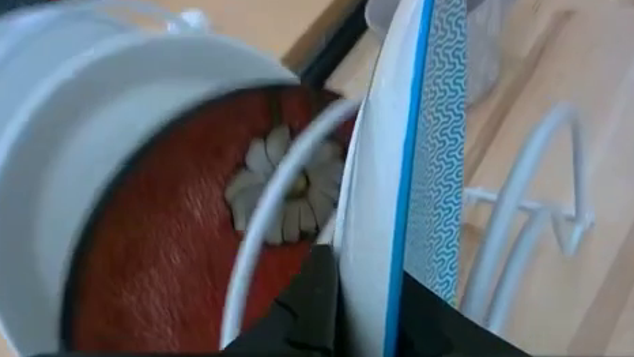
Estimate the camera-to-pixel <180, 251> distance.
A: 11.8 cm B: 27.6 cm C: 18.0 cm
C
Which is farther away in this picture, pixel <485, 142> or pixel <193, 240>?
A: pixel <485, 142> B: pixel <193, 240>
A
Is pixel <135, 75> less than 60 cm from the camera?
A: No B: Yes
B
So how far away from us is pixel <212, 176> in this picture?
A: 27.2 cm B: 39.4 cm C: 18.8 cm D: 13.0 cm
C
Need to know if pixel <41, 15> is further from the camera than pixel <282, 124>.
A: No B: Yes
B
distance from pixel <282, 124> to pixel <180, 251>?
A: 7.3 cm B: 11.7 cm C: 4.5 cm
A
